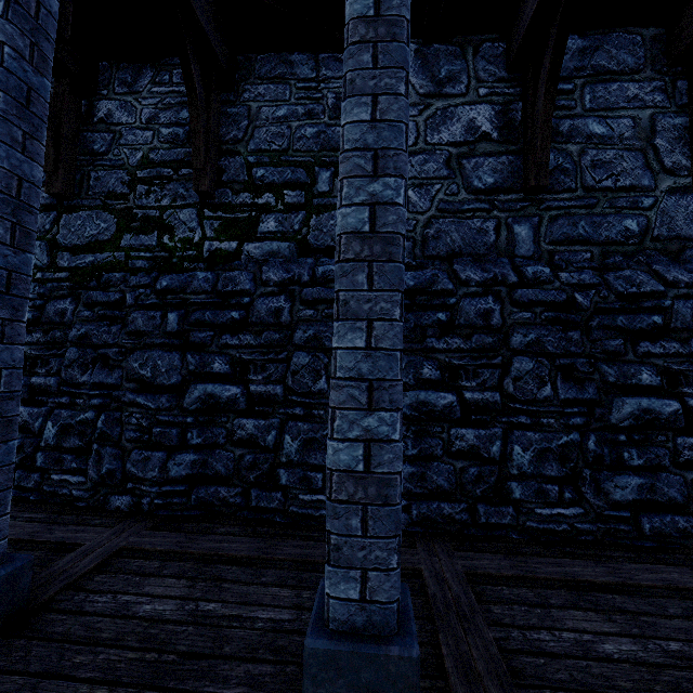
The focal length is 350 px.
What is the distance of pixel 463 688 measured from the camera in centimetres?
179

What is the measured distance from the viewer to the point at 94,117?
16.1ft

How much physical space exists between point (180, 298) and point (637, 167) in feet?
18.8

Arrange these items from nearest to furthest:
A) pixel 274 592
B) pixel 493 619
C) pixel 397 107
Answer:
pixel 397 107 → pixel 493 619 → pixel 274 592

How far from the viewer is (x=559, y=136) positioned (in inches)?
167

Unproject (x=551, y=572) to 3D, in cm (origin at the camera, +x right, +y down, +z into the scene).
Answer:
(171, 188, 288)

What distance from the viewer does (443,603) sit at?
2449mm

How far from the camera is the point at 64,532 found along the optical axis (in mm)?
3338

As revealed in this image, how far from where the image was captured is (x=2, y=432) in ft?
7.07

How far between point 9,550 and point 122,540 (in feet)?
2.99

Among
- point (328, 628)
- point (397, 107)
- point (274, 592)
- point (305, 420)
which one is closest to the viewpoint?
point (328, 628)

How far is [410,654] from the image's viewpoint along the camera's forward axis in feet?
5.19

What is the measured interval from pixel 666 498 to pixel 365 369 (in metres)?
3.67

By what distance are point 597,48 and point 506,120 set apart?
1.42 m

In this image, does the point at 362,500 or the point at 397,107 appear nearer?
the point at 362,500

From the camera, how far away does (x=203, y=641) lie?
209 cm

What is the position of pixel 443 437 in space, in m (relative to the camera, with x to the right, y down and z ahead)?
(1.02, 0.96, 3.64)

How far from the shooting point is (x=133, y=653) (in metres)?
1.99

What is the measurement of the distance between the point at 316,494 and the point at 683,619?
2.95 meters

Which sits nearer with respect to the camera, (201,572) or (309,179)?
(201,572)

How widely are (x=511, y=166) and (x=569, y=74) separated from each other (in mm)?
1362

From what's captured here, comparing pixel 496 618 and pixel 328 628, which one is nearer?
pixel 328 628

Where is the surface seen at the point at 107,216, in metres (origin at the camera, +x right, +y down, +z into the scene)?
(-3.28, -1.79, 4.77)
